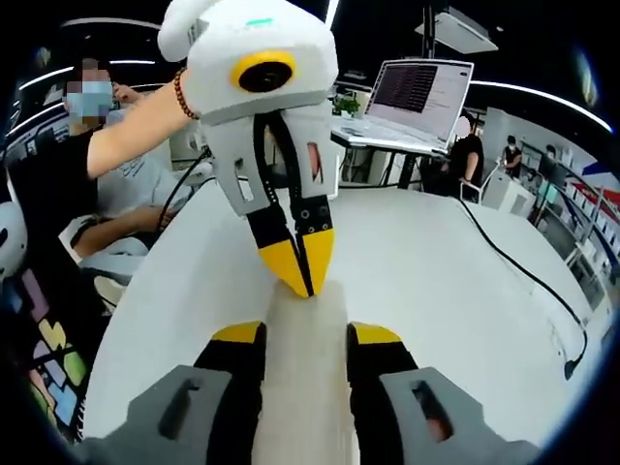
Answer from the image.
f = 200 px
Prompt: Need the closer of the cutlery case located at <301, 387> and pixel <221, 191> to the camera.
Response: It looks like the cutlery case located at <301, 387> is nearer.

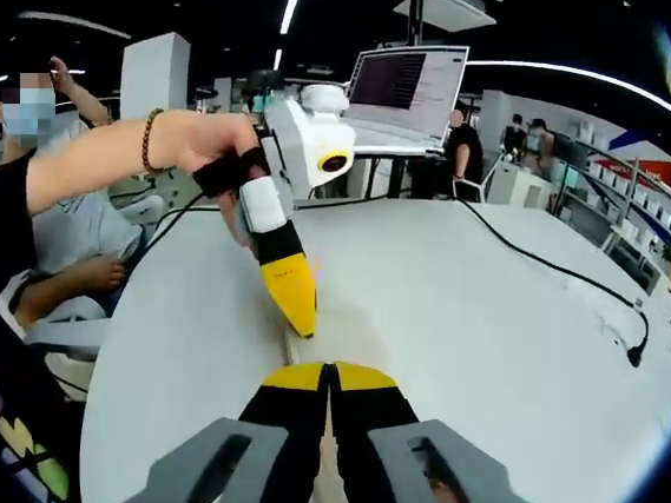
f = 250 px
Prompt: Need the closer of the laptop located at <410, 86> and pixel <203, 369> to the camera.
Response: It looks like pixel <203, 369> is nearer.

